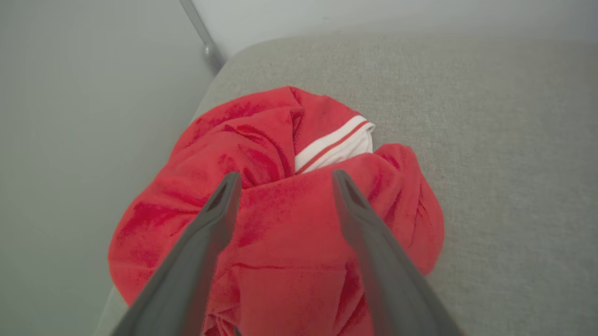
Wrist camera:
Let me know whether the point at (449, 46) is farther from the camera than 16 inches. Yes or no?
no
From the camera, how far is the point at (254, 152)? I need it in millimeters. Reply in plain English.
From the lens, the point at (254, 152) is about 161 millimeters away.
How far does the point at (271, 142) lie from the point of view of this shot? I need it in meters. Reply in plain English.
In this image, the depth of the point at (271, 142) is roughly 0.171 meters.
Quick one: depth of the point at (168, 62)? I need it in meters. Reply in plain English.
Measured from the camera, the point at (168, 62) is 0.443 meters away.
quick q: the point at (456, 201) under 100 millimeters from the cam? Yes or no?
no
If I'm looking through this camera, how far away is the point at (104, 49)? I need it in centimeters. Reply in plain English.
The point at (104, 49) appears at a camera distance of 33.1 centimeters.
